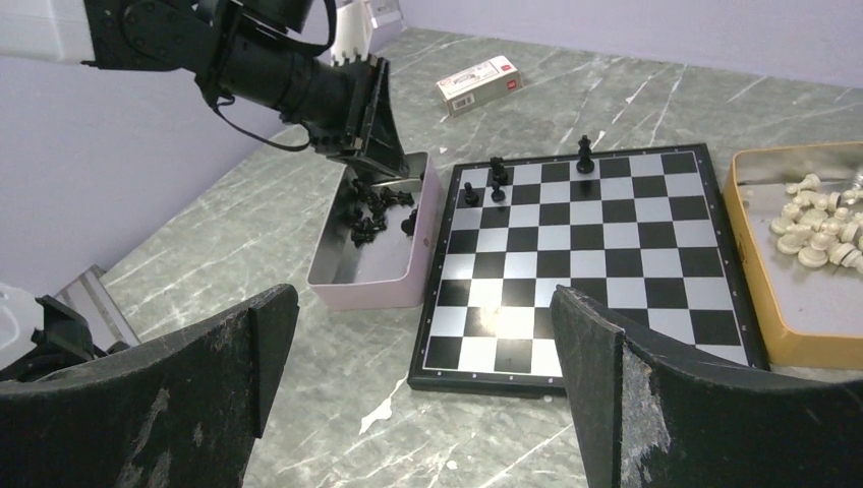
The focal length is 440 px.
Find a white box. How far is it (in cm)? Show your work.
Pixel: (490, 80)
Edge pixels: (444, 100), (517, 69)
Apparent span = sqrt((517 - 444)^2 + (100 - 69)^2) = 79 px
Real span ≈ 11.3 cm
Depth = focal length * real span / apparent span = 440 * 11.3 / 79 = 62.9 cm
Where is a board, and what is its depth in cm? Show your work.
Pixel: (616, 233)
Edge pixels: (428, 286), (738, 260)
Apparent span = sqrt((738 - 428)^2 + (286 - 260)^2) = 311 px
Real span ≈ 28.2 cm
Depth = focal length * real span / apparent span = 440 * 28.2 / 311 = 39.9 cm
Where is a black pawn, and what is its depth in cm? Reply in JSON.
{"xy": [471, 197], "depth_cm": 50.6}
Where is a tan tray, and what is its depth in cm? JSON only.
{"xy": [807, 300], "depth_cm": 35.7}
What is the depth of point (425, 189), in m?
0.505
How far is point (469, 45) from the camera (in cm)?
77.3
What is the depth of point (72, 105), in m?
0.569
